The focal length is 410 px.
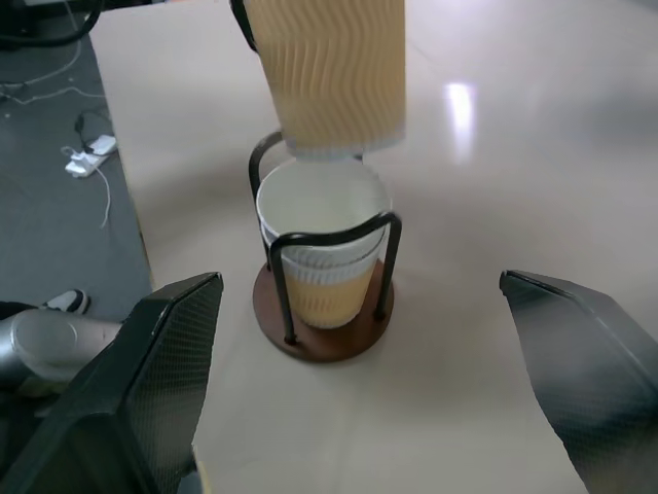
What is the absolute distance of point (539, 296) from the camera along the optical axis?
0.09 meters

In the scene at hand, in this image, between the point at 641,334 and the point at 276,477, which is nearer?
the point at 641,334

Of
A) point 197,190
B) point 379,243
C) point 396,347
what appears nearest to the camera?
point 379,243

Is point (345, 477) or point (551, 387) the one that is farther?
point (345, 477)

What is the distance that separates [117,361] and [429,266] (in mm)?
275

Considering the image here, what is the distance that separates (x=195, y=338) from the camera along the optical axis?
8.3 cm

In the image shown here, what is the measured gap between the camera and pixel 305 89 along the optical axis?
0.16m

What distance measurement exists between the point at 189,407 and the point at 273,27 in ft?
0.43

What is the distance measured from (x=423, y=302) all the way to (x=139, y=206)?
257mm

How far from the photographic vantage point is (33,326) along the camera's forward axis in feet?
1.29

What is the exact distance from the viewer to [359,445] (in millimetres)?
239

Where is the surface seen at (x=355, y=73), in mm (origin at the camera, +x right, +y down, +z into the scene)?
(12, -65, 152)

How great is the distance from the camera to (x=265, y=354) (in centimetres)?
27.2

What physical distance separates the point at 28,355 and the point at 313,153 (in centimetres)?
37.3

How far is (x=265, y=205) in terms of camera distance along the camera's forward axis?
0.665ft

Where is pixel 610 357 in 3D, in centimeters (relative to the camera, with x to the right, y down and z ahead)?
(4.7, 1.8, 6.5)

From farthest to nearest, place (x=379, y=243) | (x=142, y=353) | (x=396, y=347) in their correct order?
(x=396, y=347)
(x=379, y=243)
(x=142, y=353)

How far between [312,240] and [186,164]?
257mm

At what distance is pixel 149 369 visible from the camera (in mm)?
63

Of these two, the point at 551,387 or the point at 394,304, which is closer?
the point at 551,387

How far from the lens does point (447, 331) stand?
0.920 ft

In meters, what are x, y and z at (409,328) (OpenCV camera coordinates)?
(0.060, 0.057, 0.282)

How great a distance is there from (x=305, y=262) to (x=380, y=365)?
0.11 metres
